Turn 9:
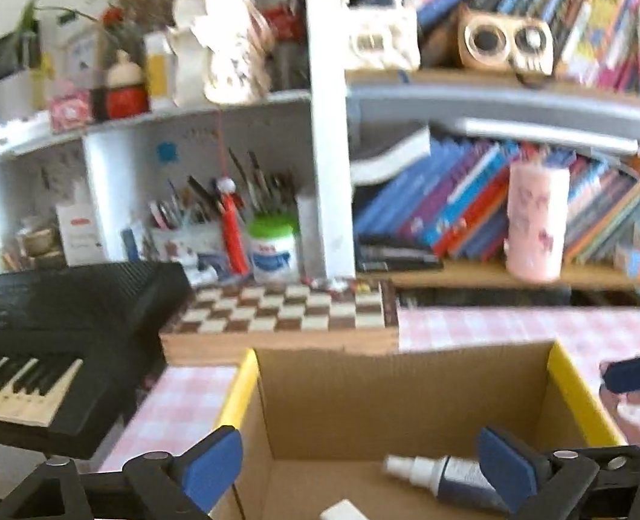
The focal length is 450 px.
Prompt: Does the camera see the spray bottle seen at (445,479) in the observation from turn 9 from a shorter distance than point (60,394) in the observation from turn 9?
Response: Yes.

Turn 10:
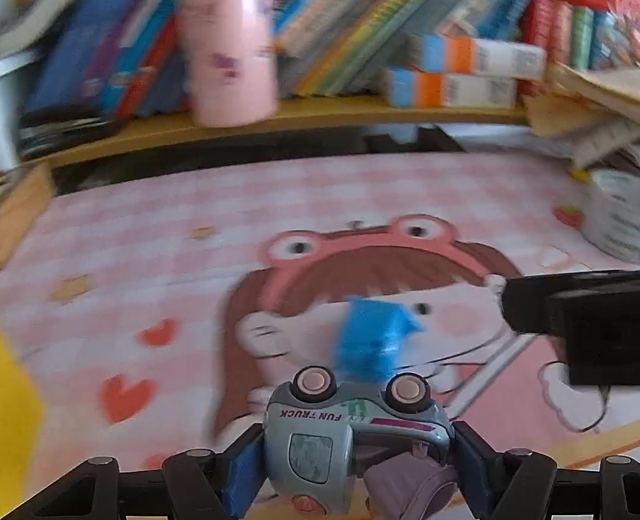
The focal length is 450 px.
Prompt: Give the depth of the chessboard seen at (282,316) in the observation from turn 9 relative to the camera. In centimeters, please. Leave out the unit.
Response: 52.8

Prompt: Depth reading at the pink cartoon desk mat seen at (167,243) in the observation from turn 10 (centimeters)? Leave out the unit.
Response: 32.8

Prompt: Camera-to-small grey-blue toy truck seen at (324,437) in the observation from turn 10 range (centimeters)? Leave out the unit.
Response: 11.2

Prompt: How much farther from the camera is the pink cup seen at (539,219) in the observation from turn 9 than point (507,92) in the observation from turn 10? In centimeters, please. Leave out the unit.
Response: 10.5

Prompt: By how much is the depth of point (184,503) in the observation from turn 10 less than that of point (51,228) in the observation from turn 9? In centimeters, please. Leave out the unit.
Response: 75.5

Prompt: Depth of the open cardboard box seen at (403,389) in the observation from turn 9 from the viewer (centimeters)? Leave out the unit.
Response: 31.9

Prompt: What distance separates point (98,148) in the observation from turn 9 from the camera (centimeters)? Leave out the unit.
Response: 68.4

